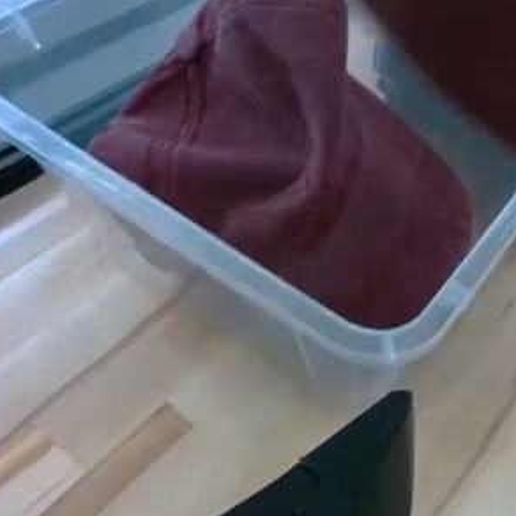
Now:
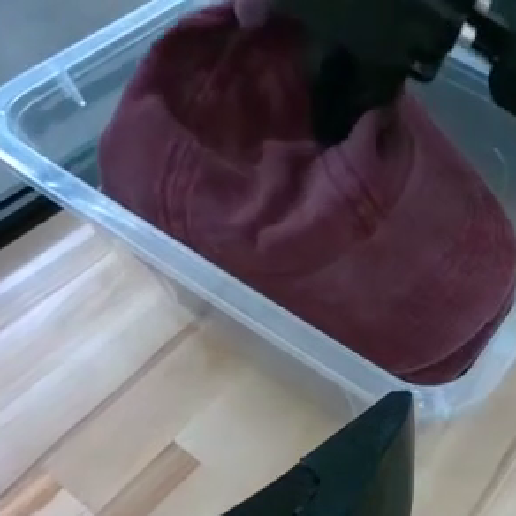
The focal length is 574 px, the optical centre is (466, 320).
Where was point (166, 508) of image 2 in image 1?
[161, 466]
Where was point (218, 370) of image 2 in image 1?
[212, 335]
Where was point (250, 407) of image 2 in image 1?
[244, 372]
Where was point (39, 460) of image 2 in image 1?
[32, 416]
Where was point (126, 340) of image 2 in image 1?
[120, 302]
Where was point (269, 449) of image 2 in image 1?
[262, 414]
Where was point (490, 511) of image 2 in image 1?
[476, 479]
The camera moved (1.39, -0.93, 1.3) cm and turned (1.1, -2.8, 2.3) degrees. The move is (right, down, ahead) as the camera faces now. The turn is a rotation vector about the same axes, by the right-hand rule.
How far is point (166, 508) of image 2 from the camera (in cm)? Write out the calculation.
In image 1: (161, 466)
Lens distortion: small
Without the rotation = (161, 466) rotated by (-1.1, 2.8, -2.3) degrees = (201, 485)
Disparity in x = 201 - 166 = 35 px
Pixels from centre = 201 - 466 = -265 px
Depth = (focal length * move right - pixels from centre * move ahead) / disparity = (574 * 1.39 - (-265) * 1.3) / 35 = (797.86 - (-344.5)) / 35 = 1142.36 / 35 = 32.6 cm
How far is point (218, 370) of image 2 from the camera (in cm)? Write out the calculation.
In image 1: (212, 335)
Lens distortion: small
Without the rotation = (212, 335) rotated by (-1.1, 2.8, -2.3) degrees = (246, 355)
Disparity in x = 246 - 218 = 28 px
Pixels from centre = 246 - 466 = -220 px
Depth = (focal length * move right - pixels from centre * move ahead) / disparity = (574 * 1.39 - (-220) * 1.3) / 28 = (797.86 - (-286)) / 28 = 1083.86 / 28 = 38.7 cm
